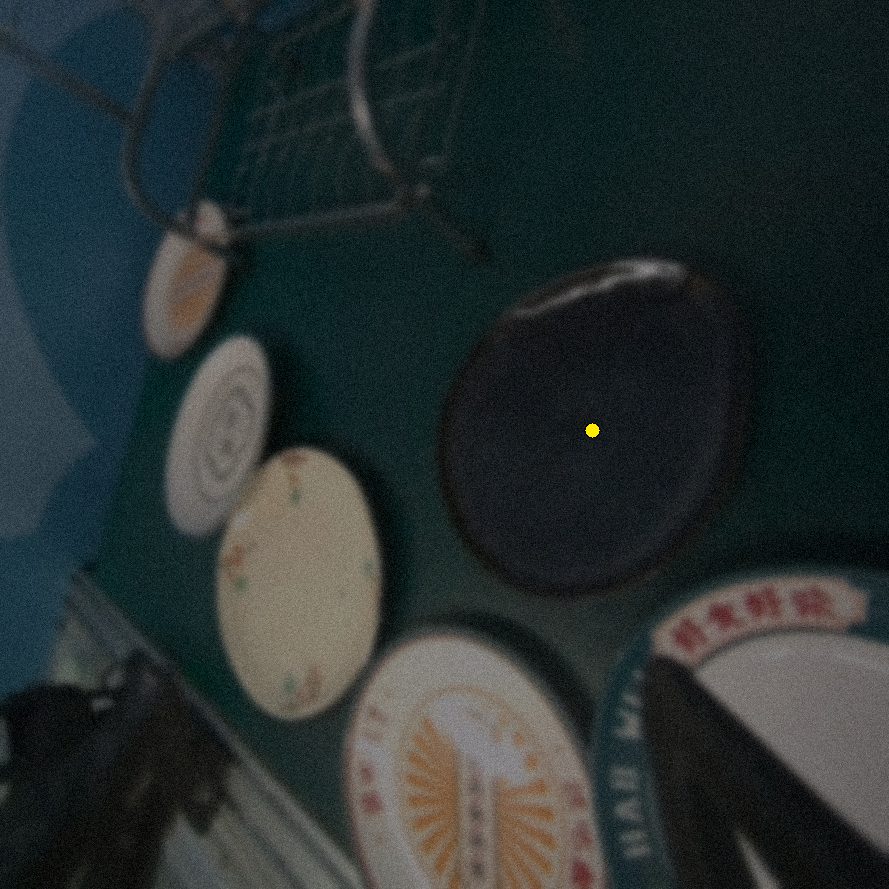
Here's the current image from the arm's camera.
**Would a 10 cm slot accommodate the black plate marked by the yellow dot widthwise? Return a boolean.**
false

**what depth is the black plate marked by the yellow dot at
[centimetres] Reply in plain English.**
The camera is 29.1 cm from the black plate marked by the yellow dot.

